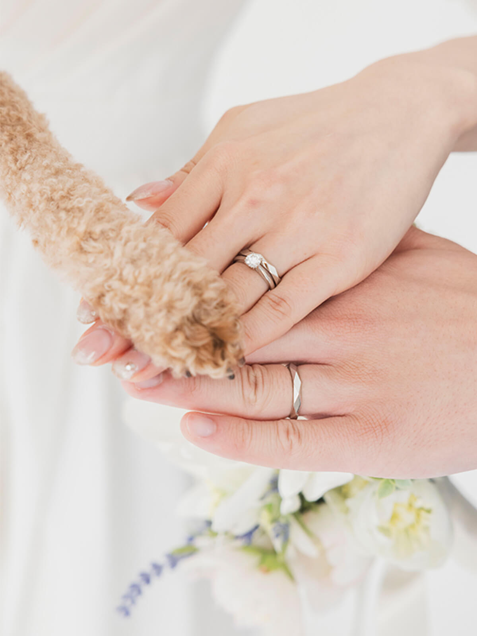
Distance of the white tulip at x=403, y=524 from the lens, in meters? About 0.35 m from the camera.
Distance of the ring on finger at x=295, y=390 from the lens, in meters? About 0.30 m from the camera.
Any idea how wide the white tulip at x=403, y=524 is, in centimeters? Something like 5 cm.
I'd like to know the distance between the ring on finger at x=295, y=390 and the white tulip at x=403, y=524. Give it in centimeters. My estimate is 9 cm.
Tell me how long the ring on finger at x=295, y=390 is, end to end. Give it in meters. close to 0.02 m
